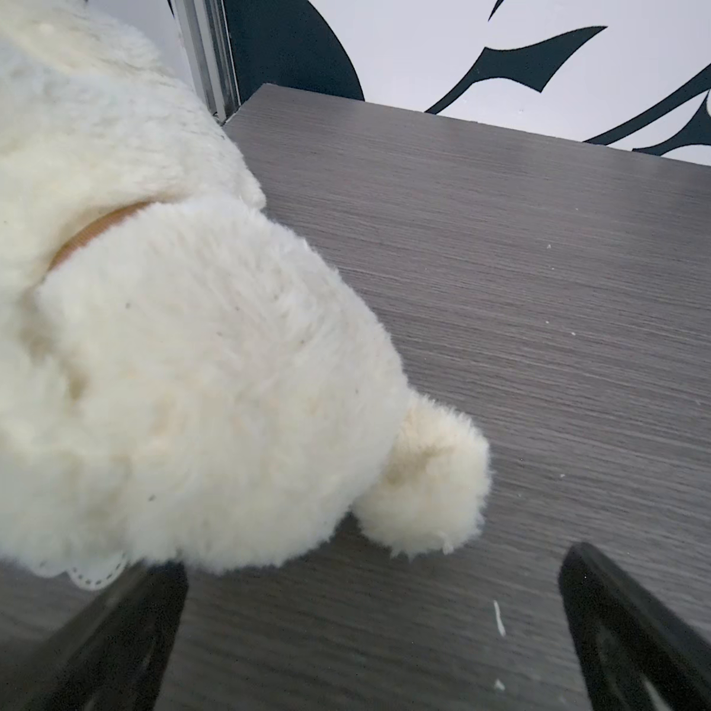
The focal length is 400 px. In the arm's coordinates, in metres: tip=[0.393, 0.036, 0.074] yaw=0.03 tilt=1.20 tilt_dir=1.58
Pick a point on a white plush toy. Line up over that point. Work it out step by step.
White plush toy: pixel (119, 366)
Going straight down, the gripper lands at: (351, 618)
Error right in the image ≈ -0.053 m
Error up in the image ≈ 0.026 m
Image right, in the arm's axes = (cos(yaw), sin(yaw)) = (cos(0.03), sin(0.03)) = (1.000, 0.030)
Image up, in the arm's axes = (-sin(yaw), cos(yaw)) = (-0.030, 1.000)
Move = error right * image right + error up * image up = -0.053 * (1.000, 0.030) + 0.026 * (-0.030, 1.000) = (-0.054, 0.024) m
Goal = tip + move = (0.393, 0.036) + (-0.054, 0.024) = (0.339, 0.060) m
Distance to move = sqrt((-0.054)^2 + 0.024^2) = 0.059 m
Lined up before the move (within 0.02 m)? 0.059 >= 0.02, so no
